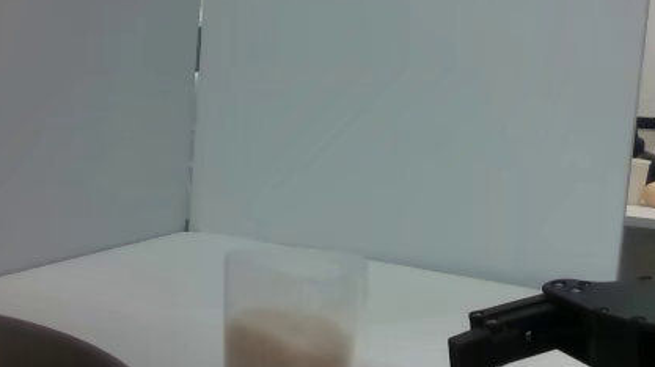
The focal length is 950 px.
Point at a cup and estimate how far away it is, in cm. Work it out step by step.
Location: (294, 300)
Edge pixels: (225, 341), (354, 341)
Size in pixels = 354 - 225 = 129 px
Actual size ~ 6.3 cm
Distance = focal length * actual size / size in pixels = 950 * 6.3 / 129 = 46.4 cm
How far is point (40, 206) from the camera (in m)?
0.726
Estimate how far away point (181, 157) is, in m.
0.893
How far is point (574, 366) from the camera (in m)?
0.587
